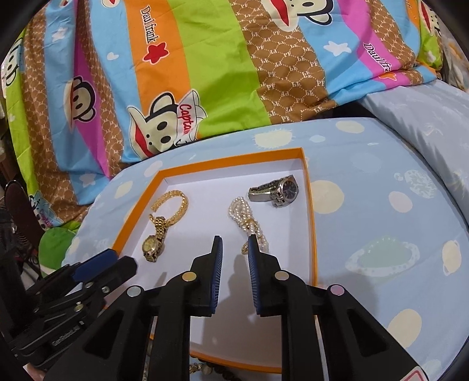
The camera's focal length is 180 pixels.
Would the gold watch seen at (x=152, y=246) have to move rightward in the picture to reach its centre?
yes
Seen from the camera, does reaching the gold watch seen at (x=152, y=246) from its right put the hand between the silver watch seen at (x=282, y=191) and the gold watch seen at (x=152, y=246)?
yes
